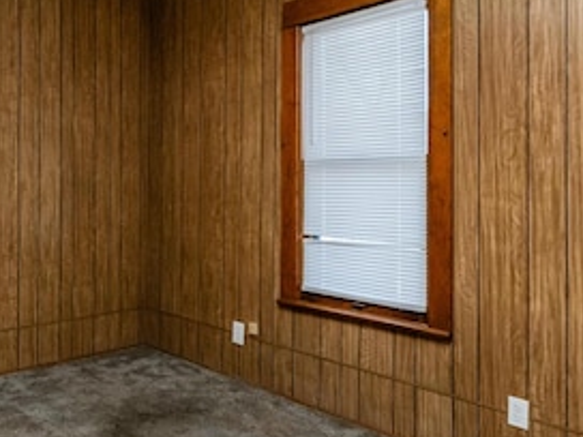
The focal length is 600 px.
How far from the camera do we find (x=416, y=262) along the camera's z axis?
10.4ft

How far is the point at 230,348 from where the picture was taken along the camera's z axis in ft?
13.0

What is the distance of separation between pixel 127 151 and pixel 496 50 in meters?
2.54

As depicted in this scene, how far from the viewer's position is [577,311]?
273 cm

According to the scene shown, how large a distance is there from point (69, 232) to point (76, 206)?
186mm

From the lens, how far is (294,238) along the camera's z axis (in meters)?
3.62

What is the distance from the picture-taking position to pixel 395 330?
322 centimetres

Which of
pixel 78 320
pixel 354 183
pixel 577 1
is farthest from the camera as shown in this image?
pixel 78 320

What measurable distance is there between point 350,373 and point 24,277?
2073mm

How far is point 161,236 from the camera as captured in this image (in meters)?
4.37

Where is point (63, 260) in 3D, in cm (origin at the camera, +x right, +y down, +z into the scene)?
(-157, 30, 395)

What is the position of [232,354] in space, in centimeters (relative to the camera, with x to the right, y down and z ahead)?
(-41, 86, 395)

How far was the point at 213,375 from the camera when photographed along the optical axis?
3.95 metres

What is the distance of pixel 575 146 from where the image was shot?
2.69m

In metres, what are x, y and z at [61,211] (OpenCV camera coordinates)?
(-1.58, -0.04, 3.92)

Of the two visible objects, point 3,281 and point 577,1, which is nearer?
point 577,1

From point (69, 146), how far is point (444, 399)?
105 inches

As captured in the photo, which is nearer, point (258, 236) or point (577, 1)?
point (577, 1)

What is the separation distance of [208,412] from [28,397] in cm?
102

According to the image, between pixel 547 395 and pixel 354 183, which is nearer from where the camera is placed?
pixel 547 395

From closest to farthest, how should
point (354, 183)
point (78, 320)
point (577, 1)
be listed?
1. point (577, 1)
2. point (354, 183)
3. point (78, 320)

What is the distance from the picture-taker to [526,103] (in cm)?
280

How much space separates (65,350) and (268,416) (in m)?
1.54
